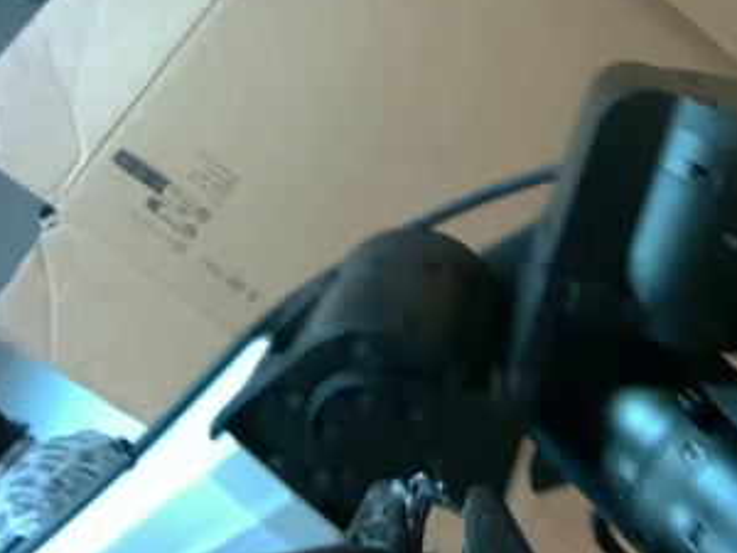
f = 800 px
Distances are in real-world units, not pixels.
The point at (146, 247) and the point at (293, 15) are 32.5 cm apart.
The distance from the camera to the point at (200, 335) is 97.7 cm.
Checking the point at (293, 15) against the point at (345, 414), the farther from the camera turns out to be the point at (293, 15).
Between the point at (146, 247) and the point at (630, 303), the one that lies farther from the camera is the point at (146, 247).
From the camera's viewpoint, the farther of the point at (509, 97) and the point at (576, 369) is the point at (509, 97).
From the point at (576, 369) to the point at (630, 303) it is 2.4 cm.
